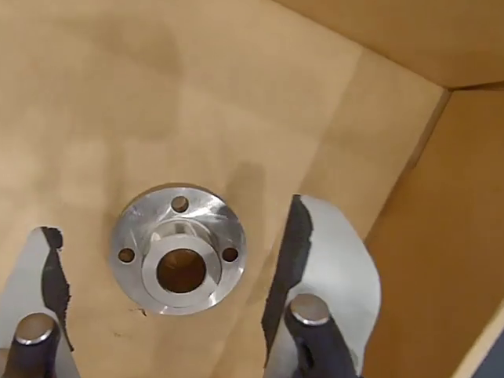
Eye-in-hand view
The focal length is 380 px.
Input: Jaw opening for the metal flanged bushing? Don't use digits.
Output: Two inches
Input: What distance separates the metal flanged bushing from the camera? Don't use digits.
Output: Six inches
